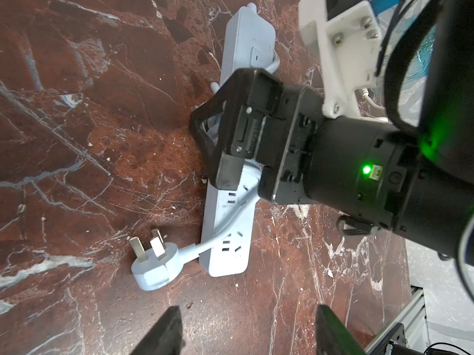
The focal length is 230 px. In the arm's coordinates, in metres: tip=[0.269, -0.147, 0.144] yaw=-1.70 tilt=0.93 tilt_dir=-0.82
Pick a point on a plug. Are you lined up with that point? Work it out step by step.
Plug: pixel (155, 265)
Going straight down, the gripper lands at: (155, 279)
Error right in the image ~ -0.001 m
Error up in the image ~ 0.011 m
Image right, in the arm's axes = (cos(yaw), sin(yaw)) = (cos(-1.70), sin(-1.70)) = (-0.129, -0.992)
Image up, in the arm's axes = (-sin(yaw), cos(yaw)) = (0.992, -0.129)
Move = error right * image right + error up * image up = -0.001 * (-0.129, -0.992) + 0.011 * (0.992, -0.129) = (0.011, 0.000) m
Target = tip + move = (0.269, -0.147) + (0.011, 0.000) = (0.280, -0.147) m
Distance to move = sqrt(0.011**2 + 0.000**2) = 0.011 m
Lined up (within 0.02 m)? 0.011 < 0.02, so yes
